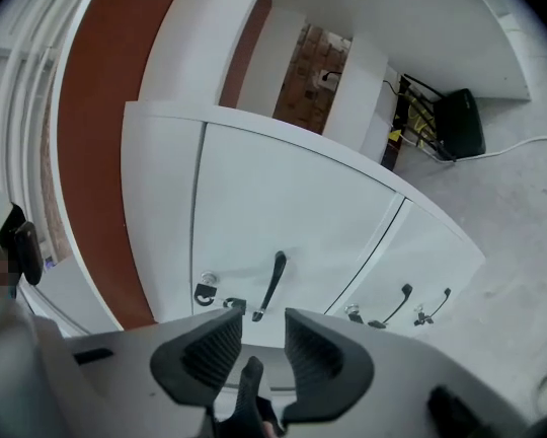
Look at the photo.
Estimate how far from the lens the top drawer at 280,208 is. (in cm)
13.0 cm

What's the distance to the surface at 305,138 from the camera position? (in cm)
10.8 cm

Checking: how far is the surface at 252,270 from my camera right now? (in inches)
6.0 in

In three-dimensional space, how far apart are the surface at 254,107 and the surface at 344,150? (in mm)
463 mm

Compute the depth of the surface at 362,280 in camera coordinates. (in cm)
16.9 cm

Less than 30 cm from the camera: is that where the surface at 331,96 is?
no

